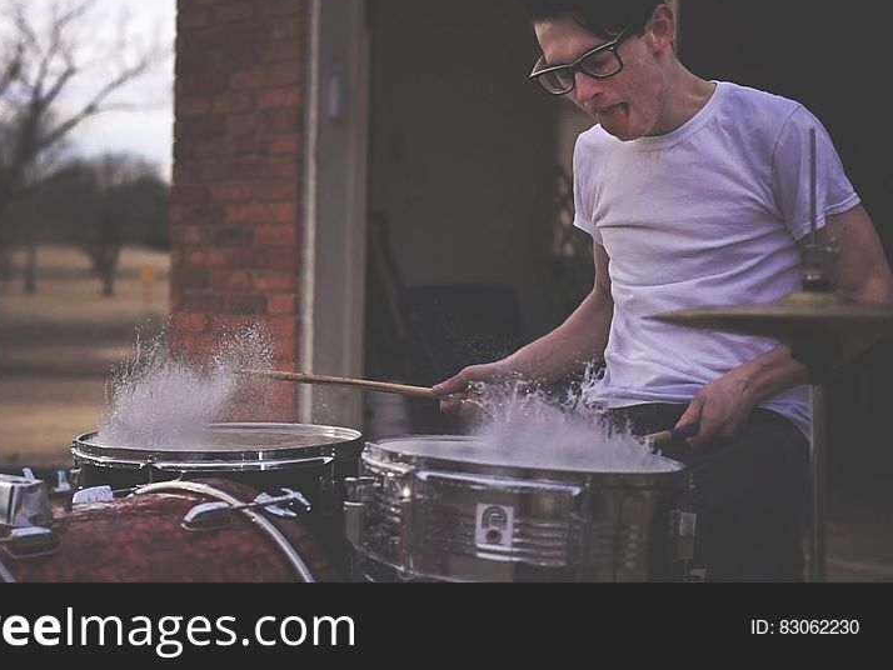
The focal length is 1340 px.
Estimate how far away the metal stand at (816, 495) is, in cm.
200.8
